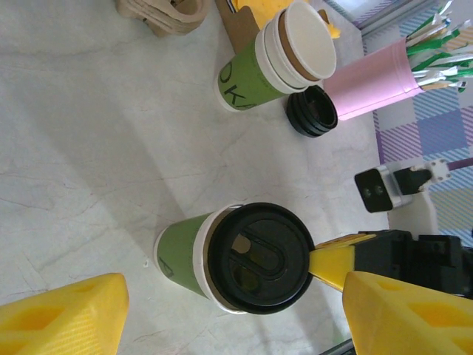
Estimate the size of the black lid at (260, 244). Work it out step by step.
Actual size ≈ 8.3 cm
Edges: (256, 313), (264, 202)
Apparent size = √((264 − 256)² + (313 − 202)²) = 111 px
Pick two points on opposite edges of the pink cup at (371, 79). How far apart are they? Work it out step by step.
Actual size ≈ 9.8 cm
Edges: (362, 59), (384, 106)
Apparent size = √((384 − 362)² + (106 − 59)²) = 52 px
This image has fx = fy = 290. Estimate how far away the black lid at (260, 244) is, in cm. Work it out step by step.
Distance = focal length × actual size / apparent size = 290 × 8.3 / 111 = 21.7 cm
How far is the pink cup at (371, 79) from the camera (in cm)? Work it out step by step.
Distance = focal length × actual size / apparent size = 290 × 9.8 / 52 = 54.7 cm
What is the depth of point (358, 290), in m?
0.083
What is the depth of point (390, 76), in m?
0.495
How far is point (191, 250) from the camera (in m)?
0.227
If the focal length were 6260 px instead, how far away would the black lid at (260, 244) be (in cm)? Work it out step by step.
Distance = focal length × actual size / apparent size = 6260 × 8.3 / 111 = 468.1 cm
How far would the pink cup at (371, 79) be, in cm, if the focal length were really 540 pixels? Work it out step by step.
Distance = focal length × actual size / apparent size = 540 × 9.8 / 52 = 101.8 cm
